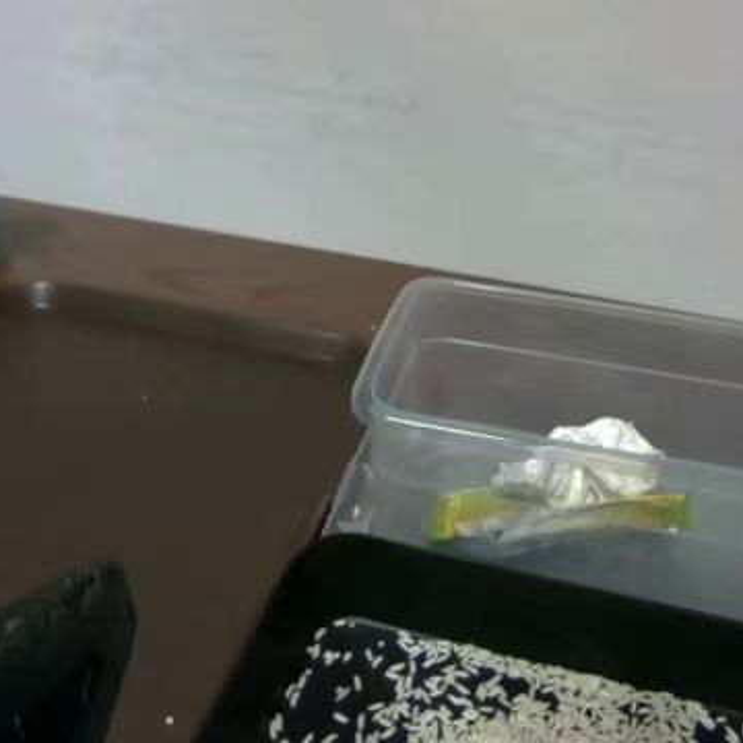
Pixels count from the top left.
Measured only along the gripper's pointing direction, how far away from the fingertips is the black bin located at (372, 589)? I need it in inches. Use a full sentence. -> Along the tool axis, the black bin located at (372, 589) sits beyond the tool tip by 5 inches.
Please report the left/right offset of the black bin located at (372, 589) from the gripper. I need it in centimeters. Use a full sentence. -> To line the gripper up with the black bin located at (372, 589), it needs to move 3 centimeters left.
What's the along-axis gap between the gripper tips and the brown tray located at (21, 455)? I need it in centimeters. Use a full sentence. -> The axial distance from the jaws to the brown tray located at (21, 455) is 22 centimeters.
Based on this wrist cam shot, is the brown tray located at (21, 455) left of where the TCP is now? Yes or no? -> Yes
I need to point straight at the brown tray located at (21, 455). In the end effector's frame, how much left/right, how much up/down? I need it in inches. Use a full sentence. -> To center the brown tray located at (21, 455) on the tool axis, the gripper moves 9 inches left and 4 inches down.
